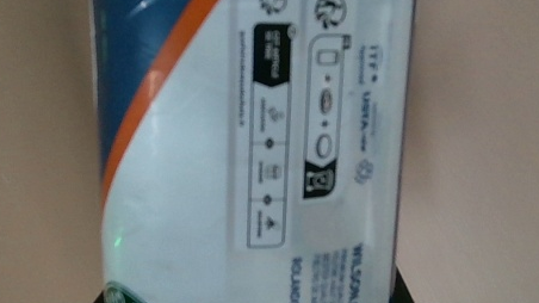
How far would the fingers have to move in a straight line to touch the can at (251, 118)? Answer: 0.090 m
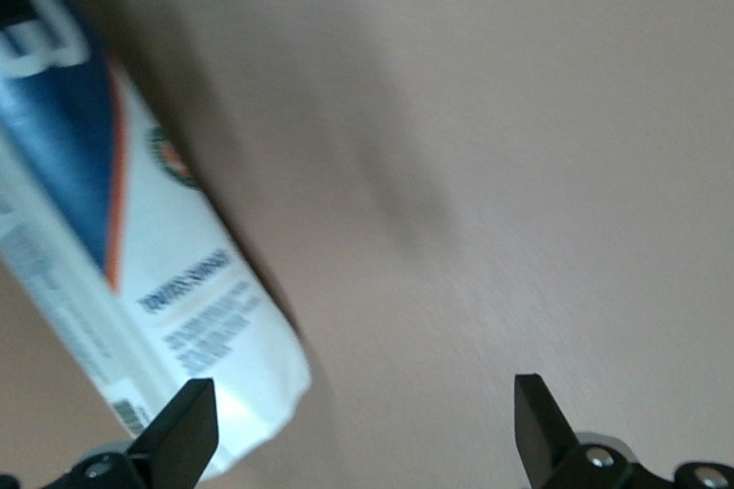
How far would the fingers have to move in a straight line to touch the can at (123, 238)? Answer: 0.110 m
